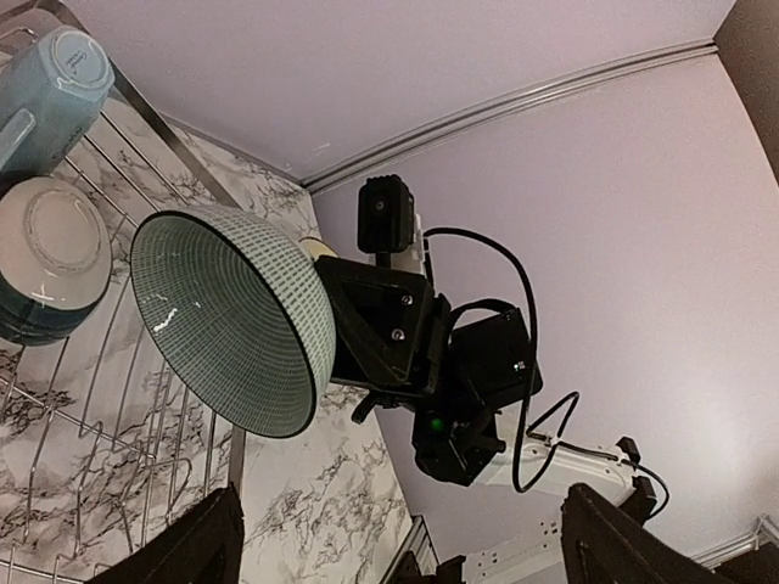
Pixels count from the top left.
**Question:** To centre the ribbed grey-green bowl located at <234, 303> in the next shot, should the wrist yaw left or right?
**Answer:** Left

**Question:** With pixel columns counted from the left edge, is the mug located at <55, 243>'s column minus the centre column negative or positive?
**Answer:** Negative

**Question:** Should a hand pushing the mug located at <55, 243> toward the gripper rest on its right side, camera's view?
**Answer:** No

